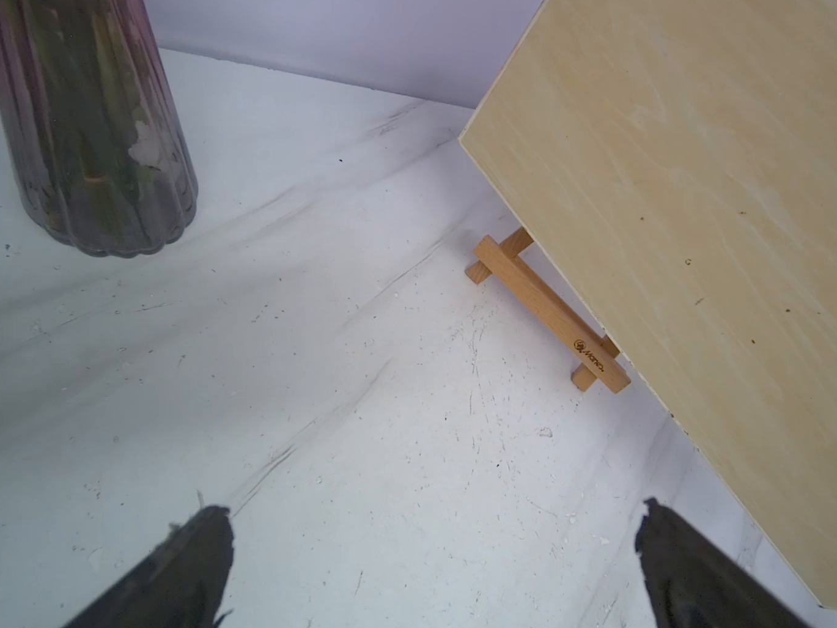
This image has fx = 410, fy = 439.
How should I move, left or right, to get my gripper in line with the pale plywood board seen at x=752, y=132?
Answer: Right
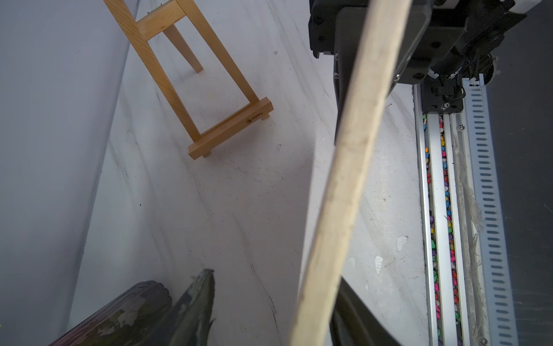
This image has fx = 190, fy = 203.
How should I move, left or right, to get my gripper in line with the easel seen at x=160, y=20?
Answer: Left
